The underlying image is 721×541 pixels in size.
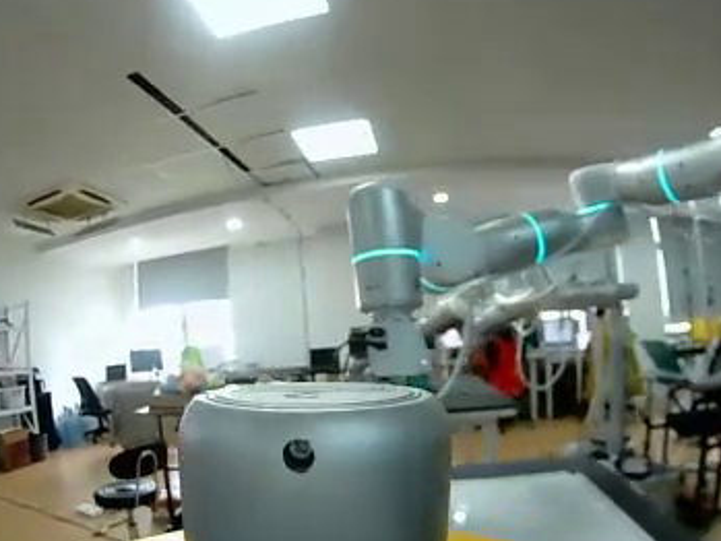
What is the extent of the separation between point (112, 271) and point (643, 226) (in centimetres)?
704.0

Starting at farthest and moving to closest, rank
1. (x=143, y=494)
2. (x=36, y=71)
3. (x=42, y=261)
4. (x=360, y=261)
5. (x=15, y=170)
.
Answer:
(x=42, y=261), (x=15, y=170), (x=36, y=71), (x=143, y=494), (x=360, y=261)

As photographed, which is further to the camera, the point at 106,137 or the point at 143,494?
the point at 106,137

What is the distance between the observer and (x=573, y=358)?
4408 mm

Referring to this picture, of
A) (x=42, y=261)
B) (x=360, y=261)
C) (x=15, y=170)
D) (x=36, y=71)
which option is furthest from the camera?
(x=42, y=261)

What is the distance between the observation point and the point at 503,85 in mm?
2730

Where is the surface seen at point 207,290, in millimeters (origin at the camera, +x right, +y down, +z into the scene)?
(-1840, 204, 5072)

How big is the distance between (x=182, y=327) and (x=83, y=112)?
324.5 centimetres

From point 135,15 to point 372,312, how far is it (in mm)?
2013

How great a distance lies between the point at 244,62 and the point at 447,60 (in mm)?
1195

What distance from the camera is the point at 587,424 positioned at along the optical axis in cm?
202.2

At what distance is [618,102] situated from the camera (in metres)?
2.746

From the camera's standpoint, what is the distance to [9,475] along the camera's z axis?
104.11 inches

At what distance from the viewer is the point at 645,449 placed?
2.034m

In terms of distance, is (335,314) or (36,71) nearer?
(36,71)

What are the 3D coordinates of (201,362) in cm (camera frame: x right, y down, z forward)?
(-89.9, 50.4, 232.0)

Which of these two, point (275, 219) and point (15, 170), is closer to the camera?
point (15, 170)

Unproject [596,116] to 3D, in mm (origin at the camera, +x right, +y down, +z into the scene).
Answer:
(1878, -1306, 3007)

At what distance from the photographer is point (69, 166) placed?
2919 mm

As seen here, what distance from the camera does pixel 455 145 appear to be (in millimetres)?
3701

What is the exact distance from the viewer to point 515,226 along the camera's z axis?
0.753m

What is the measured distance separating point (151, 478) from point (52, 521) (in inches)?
46.98

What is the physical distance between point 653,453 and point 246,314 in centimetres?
435.7
